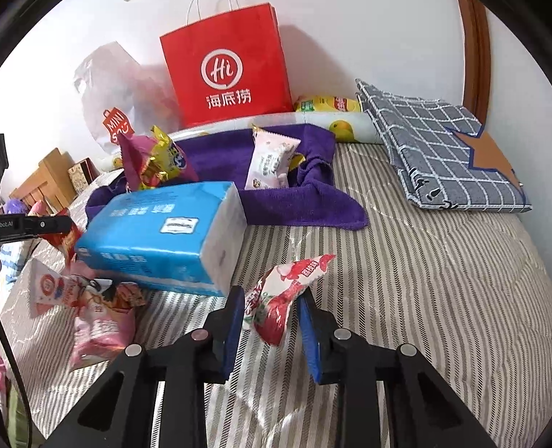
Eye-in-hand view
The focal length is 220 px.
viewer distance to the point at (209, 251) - 137 millimeters
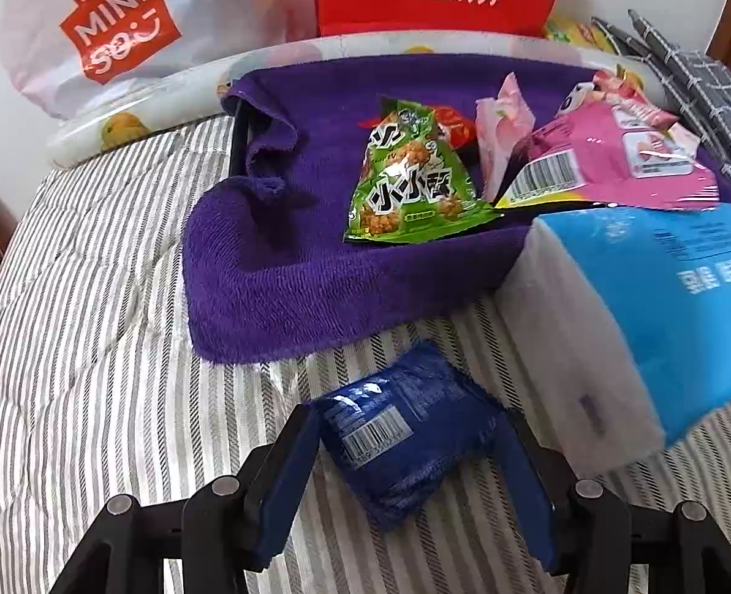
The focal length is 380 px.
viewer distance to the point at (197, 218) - 136 millimeters
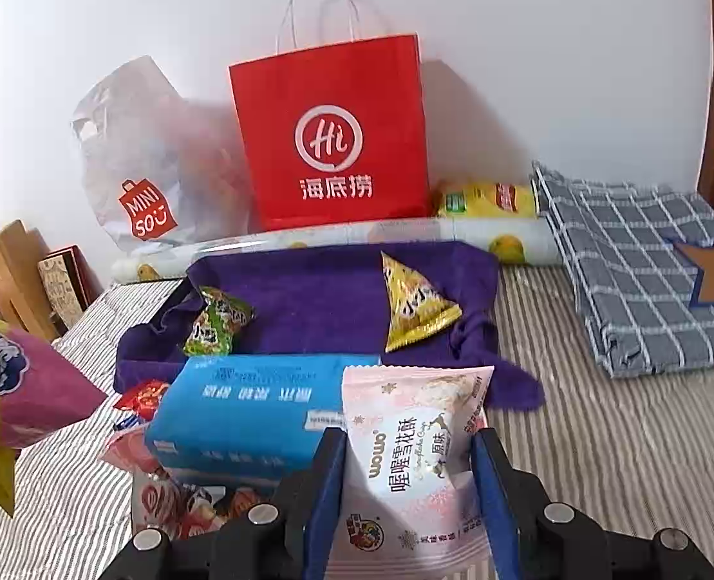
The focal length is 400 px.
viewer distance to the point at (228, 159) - 549 millimeters
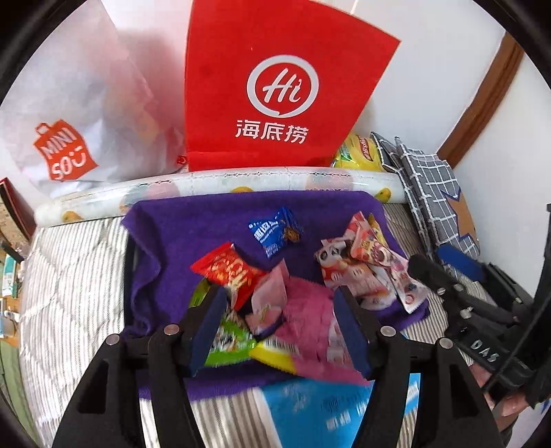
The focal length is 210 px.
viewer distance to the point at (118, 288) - 182 millimeters
